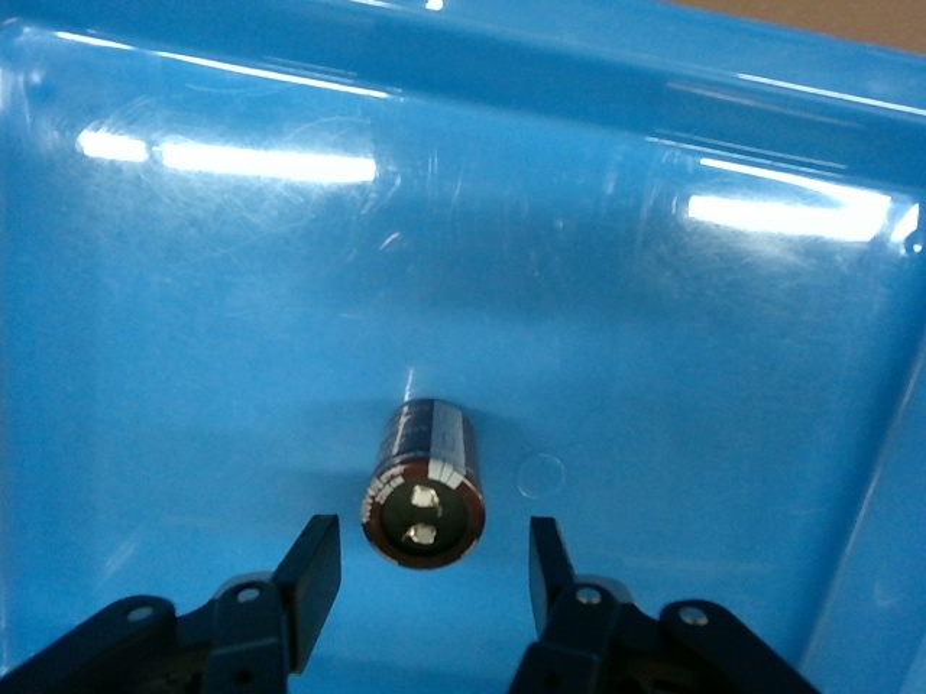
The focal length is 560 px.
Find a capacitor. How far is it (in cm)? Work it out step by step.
Pixel: (423, 509)
Edges: (371, 483), (479, 483)
Size in pixels = 479 − 371 = 108 px
True size ≈ 2.6 cm
Depth = focal length × true size / size in pixels = 560 × 2.6 / 108 = 13.5 cm
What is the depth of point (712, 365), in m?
0.179
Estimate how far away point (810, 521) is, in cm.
19.4
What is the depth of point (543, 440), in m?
0.182
